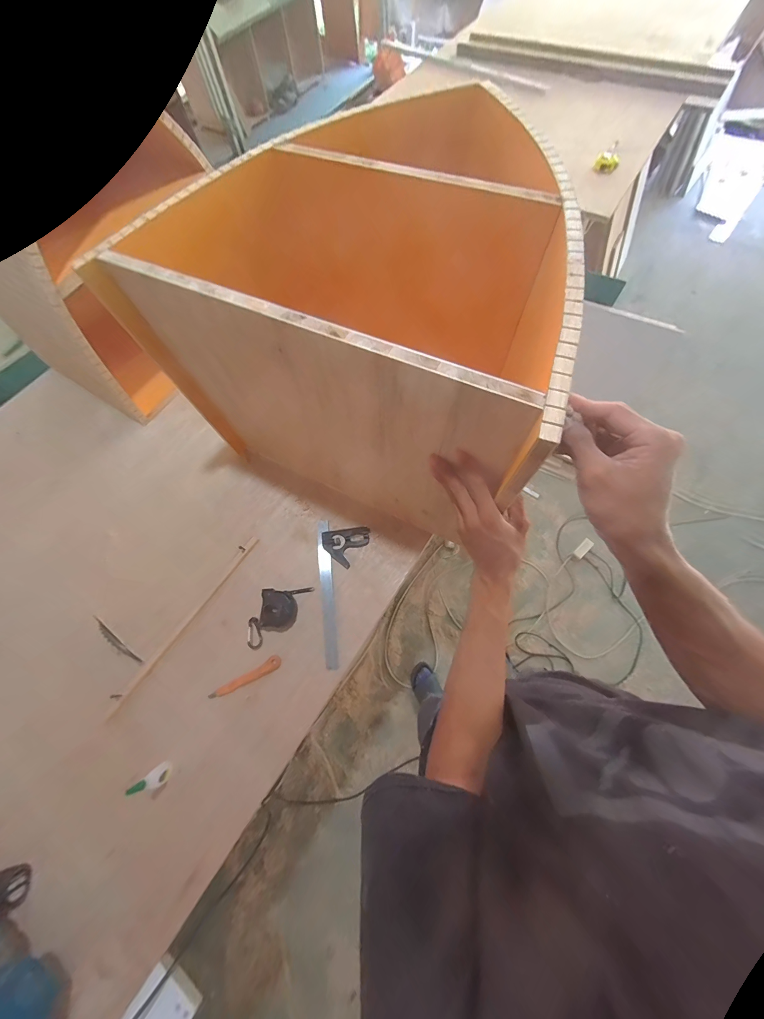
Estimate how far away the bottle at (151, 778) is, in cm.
54.9
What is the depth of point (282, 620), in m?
0.64
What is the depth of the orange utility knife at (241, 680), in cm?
63.2
